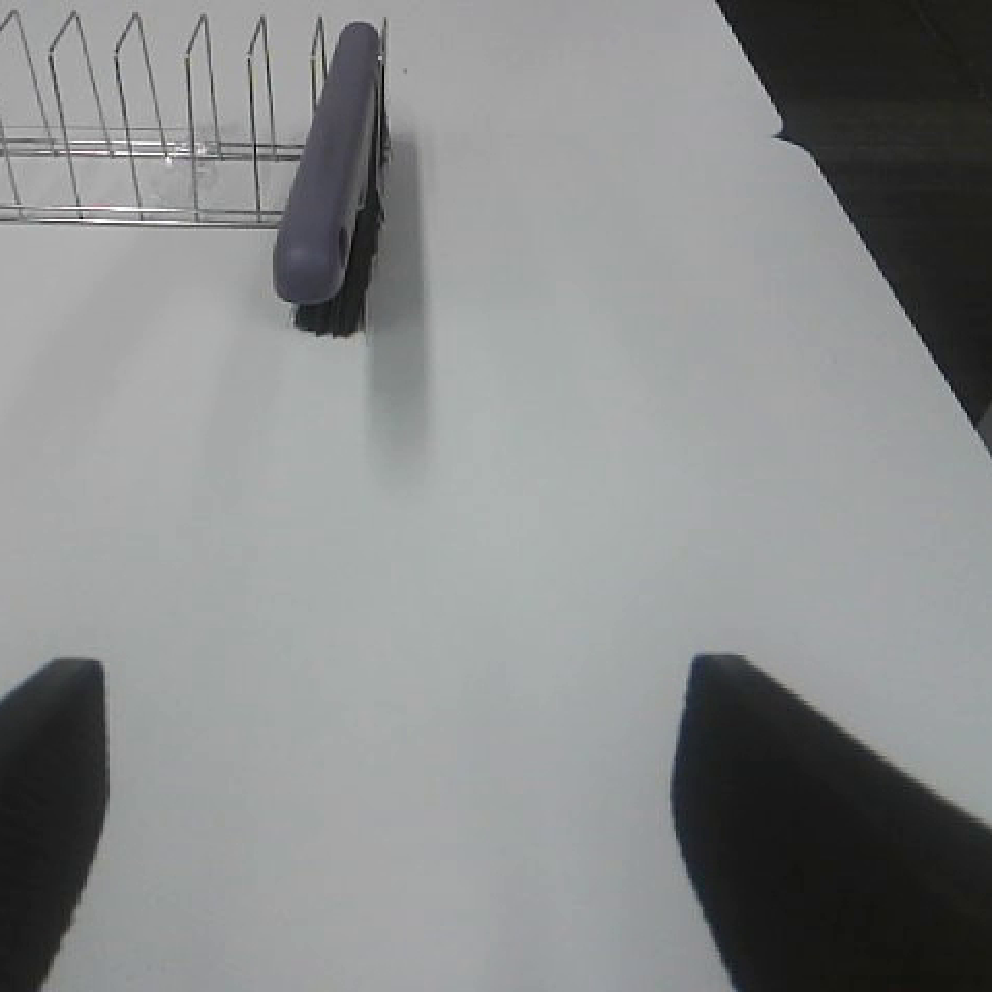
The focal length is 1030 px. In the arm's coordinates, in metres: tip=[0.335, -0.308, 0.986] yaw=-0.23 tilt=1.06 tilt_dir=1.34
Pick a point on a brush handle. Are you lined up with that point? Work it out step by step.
Brush handle: pixel (315, 236)
Where the gripper would land if lowered vertically: below the picture
Gap right in the picture: about -0.025 m
Gap up in the picture: about 0.283 m
Picture right, in the arm's axes = (cos(yaw), sin(yaw)) = (cos(-0.23), sin(-0.23)) = (0.974, -0.228)
Picture up, in the arm's axes = (-sin(yaw), cos(yaw)) = (0.228, 0.974)
Move = gap right * picture right + gap up * picture up = -0.025 * (0.974, -0.228) + 0.283 * (0.228, 0.974) = (0.040, 0.281) m
Goal = tip + move = (0.335, -0.308) + (0.040, 0.281) = (0.375, -0.027) m
Distance to move = sqrt(0.040^2 + 0.281^2) = 0.284 m
Lined up (within 0.02 m)? 0.284 >= 0.02, so no
